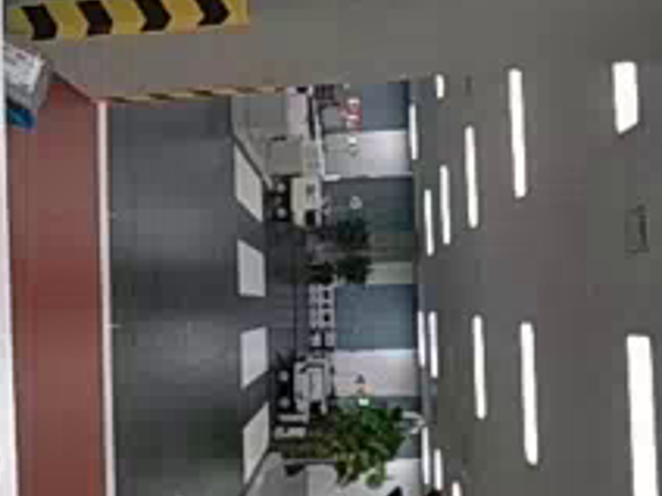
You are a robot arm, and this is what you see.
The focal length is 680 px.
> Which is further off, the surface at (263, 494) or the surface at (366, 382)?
surface at (366, 382)
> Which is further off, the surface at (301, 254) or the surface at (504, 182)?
surface at (301, 254)
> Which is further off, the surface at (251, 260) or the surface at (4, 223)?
surface at (251, 260)
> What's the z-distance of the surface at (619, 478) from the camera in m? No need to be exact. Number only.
4.3
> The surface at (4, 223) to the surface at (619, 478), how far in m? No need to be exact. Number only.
4.5
